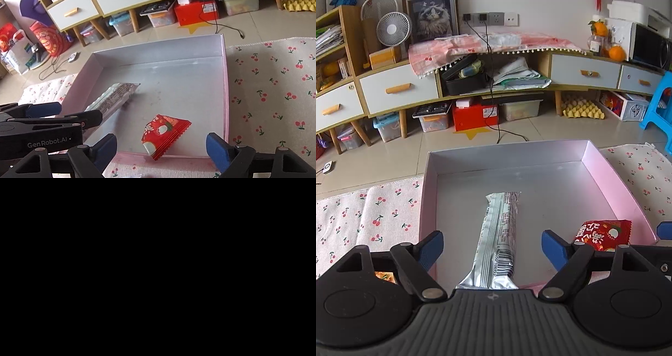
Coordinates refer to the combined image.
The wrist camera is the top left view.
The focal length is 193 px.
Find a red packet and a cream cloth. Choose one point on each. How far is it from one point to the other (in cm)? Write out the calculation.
Red packet: pixel (163, 136), depth: about 18.6 cm
Cream cloth: pixel (295, 97), depth: about 21.2 cm
Offset across the image: about 17.9 cm
Depth offset = 21.2 - 18.6 = 2.6 cm
Straight-line distance = sqrt(offset across the image^2 + depth offset^2) = sqrt(17.9^2 + 2.6^2) = 18.1 cm
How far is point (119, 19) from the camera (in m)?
1.11
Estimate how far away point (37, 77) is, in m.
1.32
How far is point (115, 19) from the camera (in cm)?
111.9
